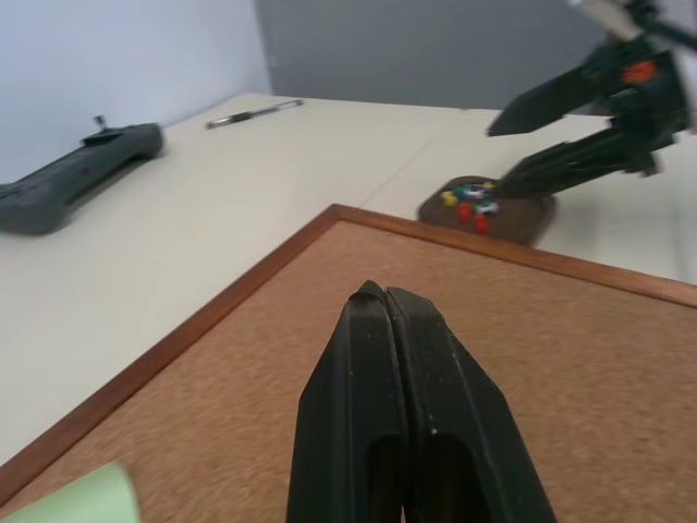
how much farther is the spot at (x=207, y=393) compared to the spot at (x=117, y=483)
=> 0.034m
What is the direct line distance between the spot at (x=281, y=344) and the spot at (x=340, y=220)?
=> 0.133m
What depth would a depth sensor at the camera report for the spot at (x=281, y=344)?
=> 0.231m
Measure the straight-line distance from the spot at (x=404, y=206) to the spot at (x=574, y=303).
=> 0.164m
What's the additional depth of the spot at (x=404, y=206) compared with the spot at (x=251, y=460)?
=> 0.181m
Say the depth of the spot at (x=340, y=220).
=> 0.335m
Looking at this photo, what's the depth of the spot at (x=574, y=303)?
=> 0.232m
